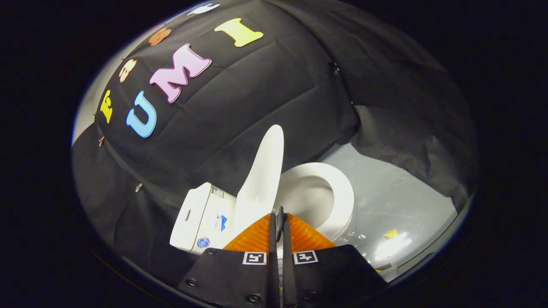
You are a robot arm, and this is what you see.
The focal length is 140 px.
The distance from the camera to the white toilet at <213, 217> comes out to 435 mm.
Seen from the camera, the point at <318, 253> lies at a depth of 64 mm.
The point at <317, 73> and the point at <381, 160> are 709 mm apart.
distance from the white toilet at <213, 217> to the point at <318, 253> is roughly 487 mm
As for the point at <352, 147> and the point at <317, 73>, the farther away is the point at <352, 147>.
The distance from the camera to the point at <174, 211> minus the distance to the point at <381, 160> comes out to 264 mm.
